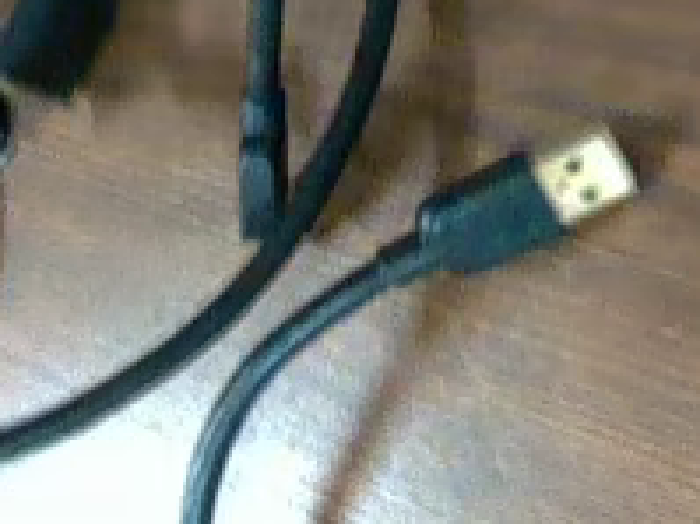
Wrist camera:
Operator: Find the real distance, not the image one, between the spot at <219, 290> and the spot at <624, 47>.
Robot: 95 mm
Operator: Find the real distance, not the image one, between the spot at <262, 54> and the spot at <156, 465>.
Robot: 86 mm
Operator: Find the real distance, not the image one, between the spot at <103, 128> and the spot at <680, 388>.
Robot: 141 mm
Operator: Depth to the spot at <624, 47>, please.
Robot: 181 mm
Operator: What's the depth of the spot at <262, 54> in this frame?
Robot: 217 mm
